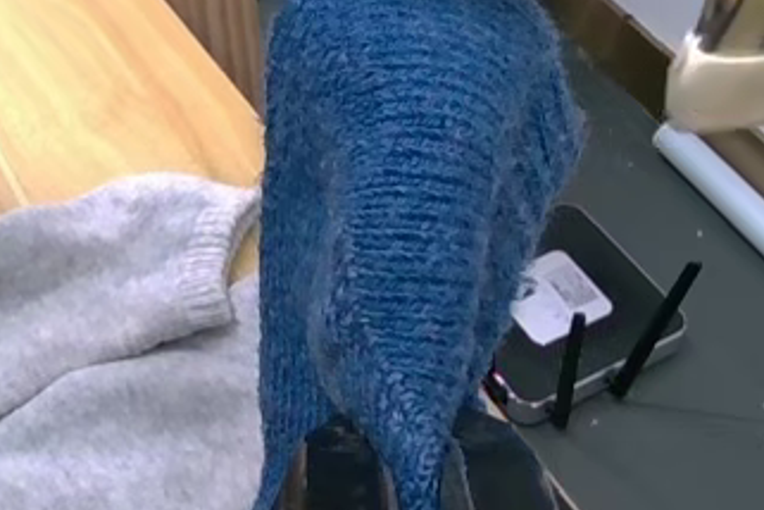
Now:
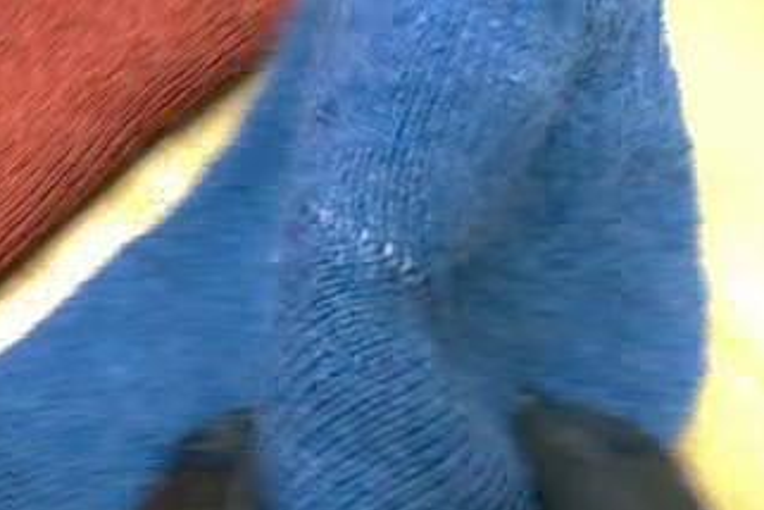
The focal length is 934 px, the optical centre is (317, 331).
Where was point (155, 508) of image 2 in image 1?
on the gripper
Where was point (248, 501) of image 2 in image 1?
on the gripper
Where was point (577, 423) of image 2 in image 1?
on the gripper
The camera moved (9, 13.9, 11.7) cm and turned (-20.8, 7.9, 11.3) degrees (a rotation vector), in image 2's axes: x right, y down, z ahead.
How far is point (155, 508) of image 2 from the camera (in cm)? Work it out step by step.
In image 1: it moves with the camera, so can't triangulate
Depth ≈ 7.8 cm
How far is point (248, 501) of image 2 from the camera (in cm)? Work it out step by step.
In image 1: it moves with the camera, so can't triangulate
Depth ≈ 8.0 cm
